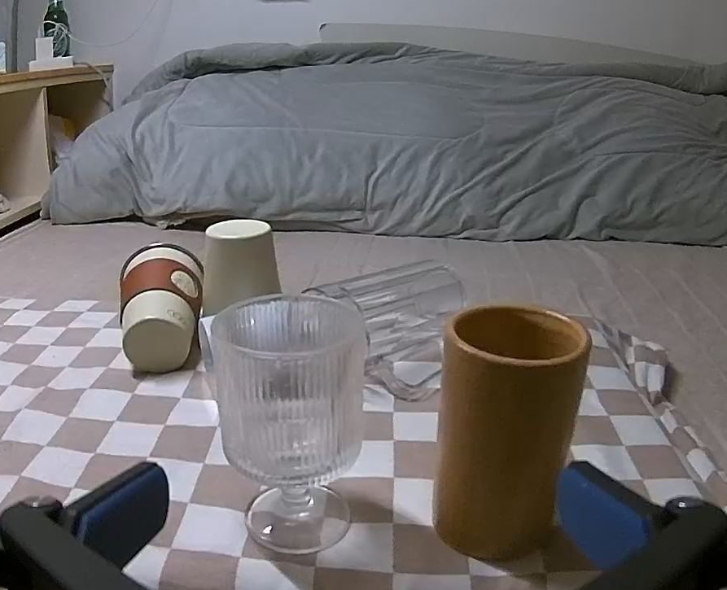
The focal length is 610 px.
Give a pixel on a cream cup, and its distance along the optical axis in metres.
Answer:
(241, 264), 0.483 metres

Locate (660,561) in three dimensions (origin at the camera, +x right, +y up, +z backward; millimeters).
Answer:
(40, -35, -68)

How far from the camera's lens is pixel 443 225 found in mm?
1119

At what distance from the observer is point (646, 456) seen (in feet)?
1.233

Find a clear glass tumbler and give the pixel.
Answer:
(396,315)

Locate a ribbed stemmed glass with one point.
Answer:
[291, 404]

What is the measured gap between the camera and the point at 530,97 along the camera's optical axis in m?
1.247

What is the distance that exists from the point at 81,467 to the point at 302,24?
4.288ft

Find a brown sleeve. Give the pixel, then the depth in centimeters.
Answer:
(158,276), 49.2 centimeters

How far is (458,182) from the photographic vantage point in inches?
44.14

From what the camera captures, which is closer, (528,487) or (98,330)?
(528,487)

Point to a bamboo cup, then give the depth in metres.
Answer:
(505, 427), 0.262 metres

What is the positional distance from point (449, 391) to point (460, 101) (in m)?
1.064

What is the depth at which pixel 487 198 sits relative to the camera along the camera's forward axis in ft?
3.670

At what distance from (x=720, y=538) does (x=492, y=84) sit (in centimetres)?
132.6

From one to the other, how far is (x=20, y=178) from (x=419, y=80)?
922mm

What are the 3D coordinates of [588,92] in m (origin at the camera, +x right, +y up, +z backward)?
(0.503, 0.459, -1.247)

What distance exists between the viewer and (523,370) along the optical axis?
25.1cm

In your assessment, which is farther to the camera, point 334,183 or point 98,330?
point 334,183

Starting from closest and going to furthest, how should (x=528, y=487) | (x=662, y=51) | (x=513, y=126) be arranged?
(x=528, y=487) < (x=513, y=126) < (x=662, y=51)

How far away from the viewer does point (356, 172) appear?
1.123 m

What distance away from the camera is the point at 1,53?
105.5 centimetres
